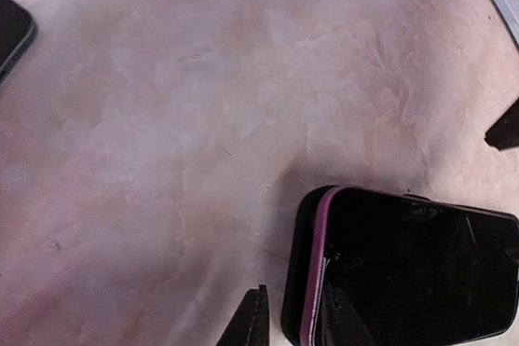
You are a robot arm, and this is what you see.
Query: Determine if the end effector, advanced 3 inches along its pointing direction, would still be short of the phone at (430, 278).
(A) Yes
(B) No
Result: B
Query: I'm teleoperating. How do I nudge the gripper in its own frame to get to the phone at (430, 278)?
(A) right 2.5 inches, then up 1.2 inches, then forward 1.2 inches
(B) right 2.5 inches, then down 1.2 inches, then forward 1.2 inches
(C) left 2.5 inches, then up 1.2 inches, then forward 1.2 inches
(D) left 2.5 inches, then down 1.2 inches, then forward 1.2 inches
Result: B
